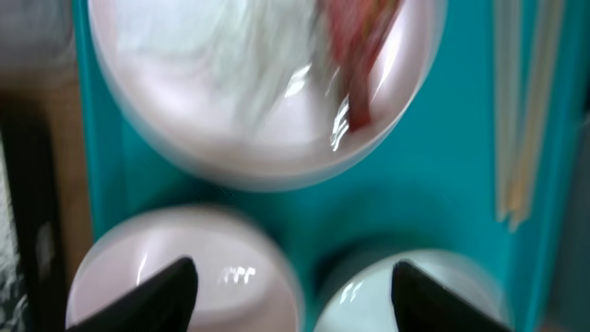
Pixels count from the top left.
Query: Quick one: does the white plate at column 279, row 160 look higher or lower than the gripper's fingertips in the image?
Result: The white plate at column 279, row 160 is higher in the image.
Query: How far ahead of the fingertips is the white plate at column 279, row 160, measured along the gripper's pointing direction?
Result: 99 mm along the approach axis.
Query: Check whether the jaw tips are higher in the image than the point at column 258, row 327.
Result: Yes.
